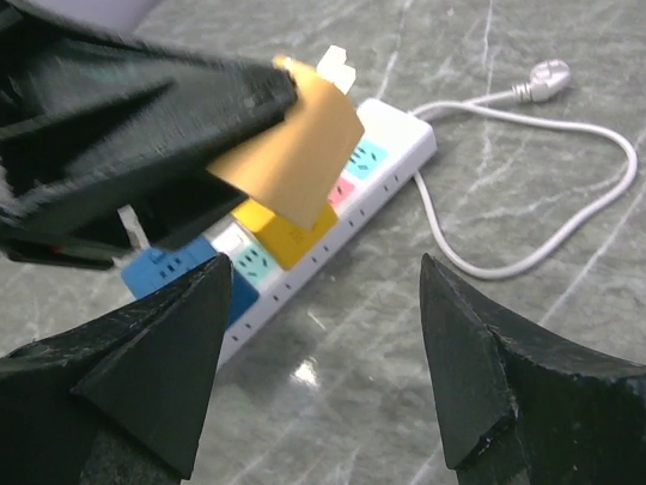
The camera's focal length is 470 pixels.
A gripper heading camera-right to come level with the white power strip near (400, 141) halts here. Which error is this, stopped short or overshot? stopped short
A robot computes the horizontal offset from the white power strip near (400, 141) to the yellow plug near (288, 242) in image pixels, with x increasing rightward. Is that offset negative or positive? negative
